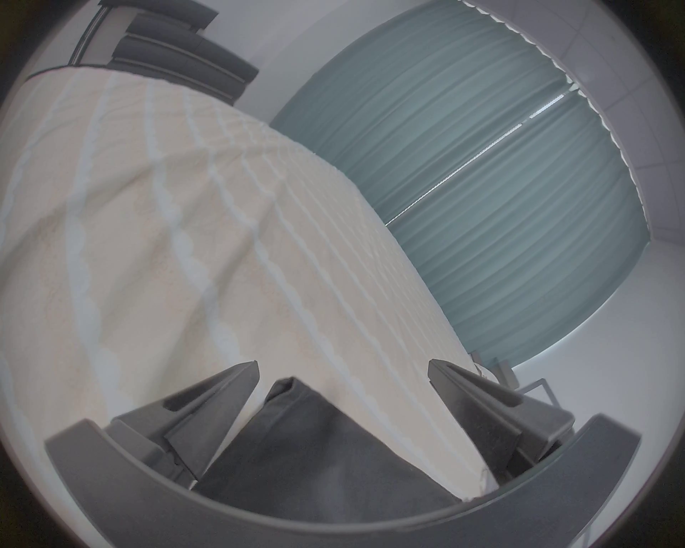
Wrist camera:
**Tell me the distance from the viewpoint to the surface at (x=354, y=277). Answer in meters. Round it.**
0.31 meters.

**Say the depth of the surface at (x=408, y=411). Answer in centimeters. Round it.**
21 centimeters.

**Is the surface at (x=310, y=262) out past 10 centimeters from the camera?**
Yep.

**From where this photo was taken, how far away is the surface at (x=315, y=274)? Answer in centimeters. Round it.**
23 centimeters.

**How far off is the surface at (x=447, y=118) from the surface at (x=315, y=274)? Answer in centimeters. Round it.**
164 centimeters.

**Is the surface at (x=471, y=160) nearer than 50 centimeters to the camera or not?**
Nope.

